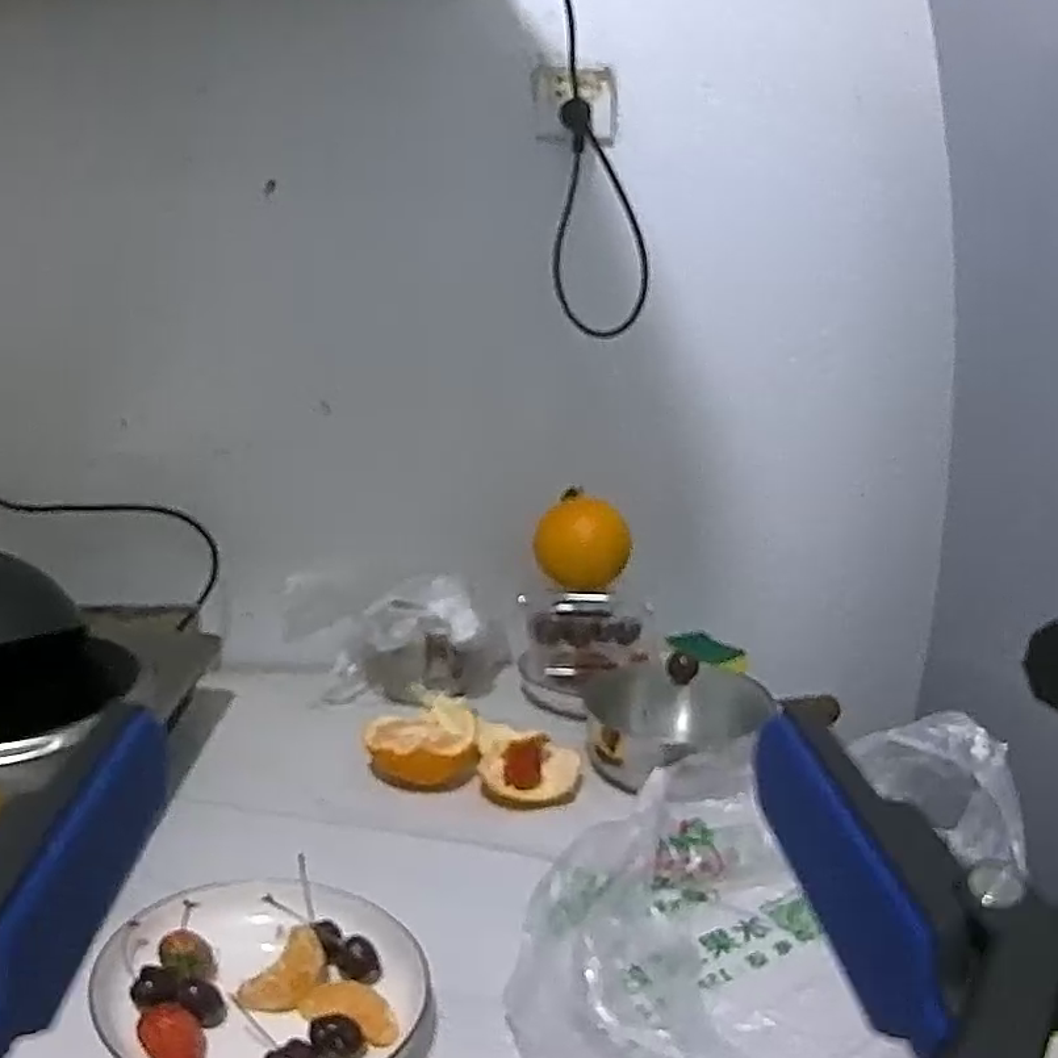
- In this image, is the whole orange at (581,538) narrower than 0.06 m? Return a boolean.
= false
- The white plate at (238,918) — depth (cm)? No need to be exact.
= 44
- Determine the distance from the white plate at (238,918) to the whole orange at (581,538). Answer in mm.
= 460
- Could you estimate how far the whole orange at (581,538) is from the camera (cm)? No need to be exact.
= 75
